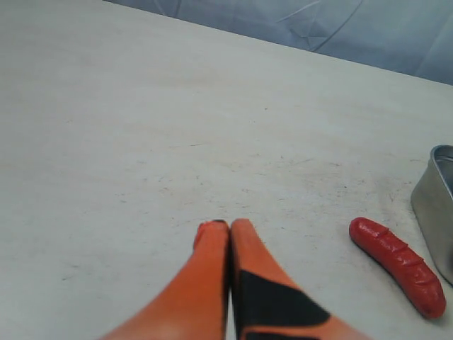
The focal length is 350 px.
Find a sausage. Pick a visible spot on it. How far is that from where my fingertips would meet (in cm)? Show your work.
Where the fingertips would meet: pixel (230, 246), depth ≈ 12.0 cm
Sausage: pixel (420, 285), depth ≈ 27.6 cm
Ahead = object depth − fingertip depth = 27.6 − 12.0 = 15.6 cm
Right of the fingertips ≈ 15.1 cm
Down from the fingertips ≈ 7.1 cm
Total distance = √(ahead² + right² + down²) = √(15.6² + 15.1² + 7.1²) = 22.8 cm
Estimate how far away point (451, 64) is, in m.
0.715
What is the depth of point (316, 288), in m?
0.282
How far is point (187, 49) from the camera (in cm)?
55.1
